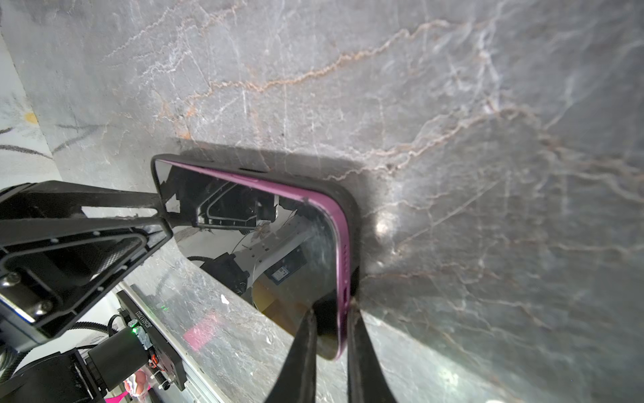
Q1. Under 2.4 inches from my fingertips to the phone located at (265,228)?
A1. Yes.

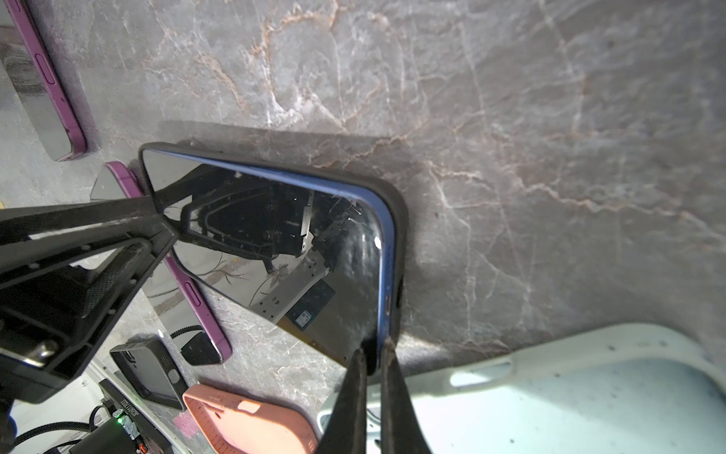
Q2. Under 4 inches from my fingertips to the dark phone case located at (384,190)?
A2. Yes.

